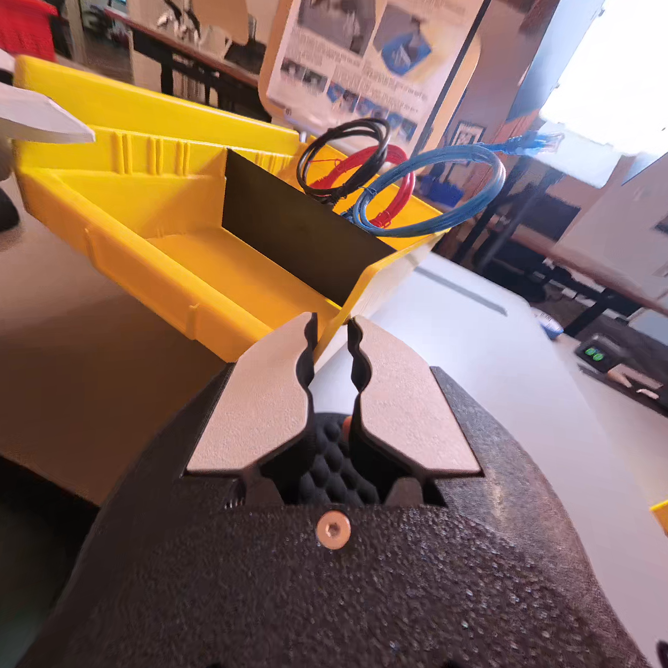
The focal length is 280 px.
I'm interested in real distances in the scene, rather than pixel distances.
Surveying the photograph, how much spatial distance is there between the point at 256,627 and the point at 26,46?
1128 millimetres

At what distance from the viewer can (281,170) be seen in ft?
1.06

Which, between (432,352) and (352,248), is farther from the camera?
(432,352)

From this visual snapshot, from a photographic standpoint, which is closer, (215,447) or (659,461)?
(215,447)

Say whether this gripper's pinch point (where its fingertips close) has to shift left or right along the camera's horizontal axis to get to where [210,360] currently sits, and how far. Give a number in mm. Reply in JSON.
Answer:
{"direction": "left", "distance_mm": 110}

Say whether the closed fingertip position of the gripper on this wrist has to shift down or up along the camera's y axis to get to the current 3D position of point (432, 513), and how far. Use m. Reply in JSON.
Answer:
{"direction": "down", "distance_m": 0.041}

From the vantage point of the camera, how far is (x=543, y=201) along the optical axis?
6.950ft

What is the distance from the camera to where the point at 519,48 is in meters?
3.13

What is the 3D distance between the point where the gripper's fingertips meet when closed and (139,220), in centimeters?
18.6

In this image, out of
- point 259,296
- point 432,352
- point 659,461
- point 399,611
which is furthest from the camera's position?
point 659,461

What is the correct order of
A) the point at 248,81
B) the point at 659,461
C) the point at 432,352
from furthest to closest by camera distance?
the point at 248,81
the point at 659,461
the point at 432,352

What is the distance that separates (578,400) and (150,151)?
2.031 ft

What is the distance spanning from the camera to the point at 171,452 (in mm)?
67

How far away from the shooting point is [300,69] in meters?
0.49

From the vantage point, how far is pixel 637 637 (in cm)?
20.6

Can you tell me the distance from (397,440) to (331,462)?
0.15m

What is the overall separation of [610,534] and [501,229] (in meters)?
0.70

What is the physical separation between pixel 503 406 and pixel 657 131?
590 millimetres

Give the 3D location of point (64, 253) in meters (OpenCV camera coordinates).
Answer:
(-0.270, -0.080, 0.281)

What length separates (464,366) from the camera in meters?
0.40

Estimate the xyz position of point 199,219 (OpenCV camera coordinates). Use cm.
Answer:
(-12.6, -10.8, 26.4)

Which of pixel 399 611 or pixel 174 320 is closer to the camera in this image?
pixel 399 611

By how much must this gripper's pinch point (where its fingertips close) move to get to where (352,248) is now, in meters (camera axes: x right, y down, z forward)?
(0.016, -0.063, 0.090)

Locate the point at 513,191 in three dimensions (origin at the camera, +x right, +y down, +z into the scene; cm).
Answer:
(108.4, -86.1, 169.4)

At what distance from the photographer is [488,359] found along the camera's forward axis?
1.425 feet

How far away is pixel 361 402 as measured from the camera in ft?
0.26

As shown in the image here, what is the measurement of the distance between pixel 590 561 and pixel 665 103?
689 mm
